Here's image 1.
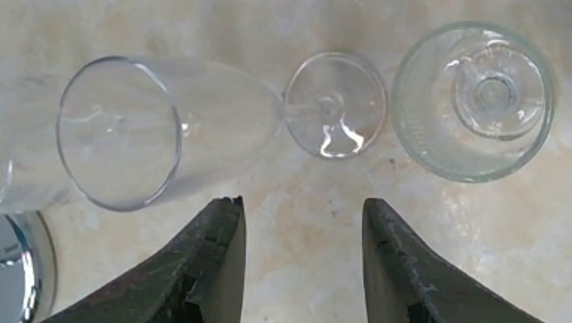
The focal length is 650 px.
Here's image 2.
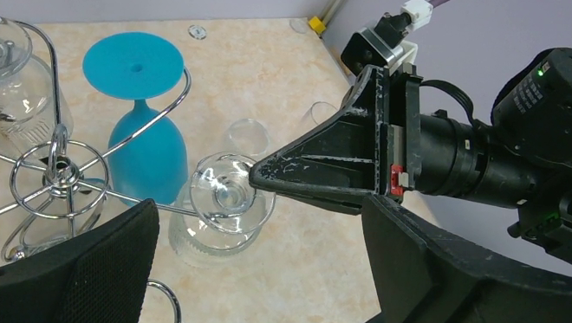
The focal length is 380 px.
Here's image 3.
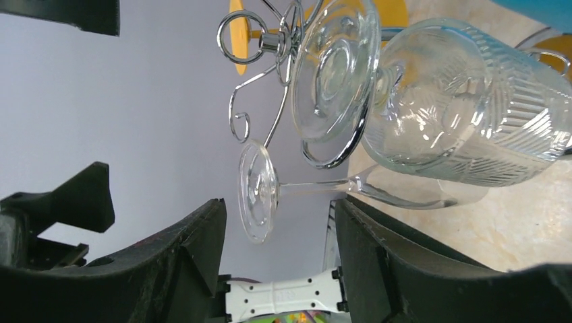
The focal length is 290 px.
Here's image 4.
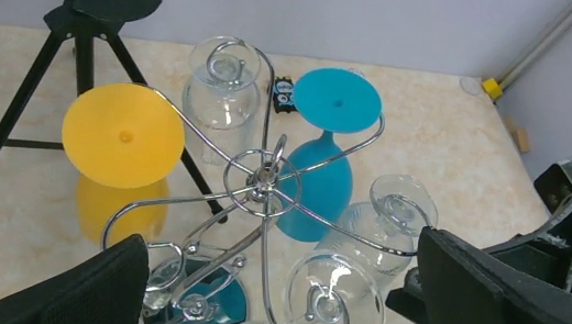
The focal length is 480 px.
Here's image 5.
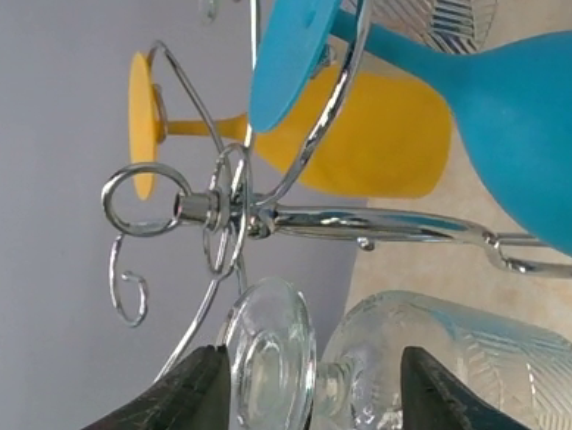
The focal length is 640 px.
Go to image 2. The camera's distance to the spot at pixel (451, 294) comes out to 83 millimetres.
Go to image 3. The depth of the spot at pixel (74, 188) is 269 millimetres.
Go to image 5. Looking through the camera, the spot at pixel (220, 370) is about 126 millimetres away.
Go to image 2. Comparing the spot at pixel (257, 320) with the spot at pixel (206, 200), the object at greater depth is the spot at pixel (257, 320).
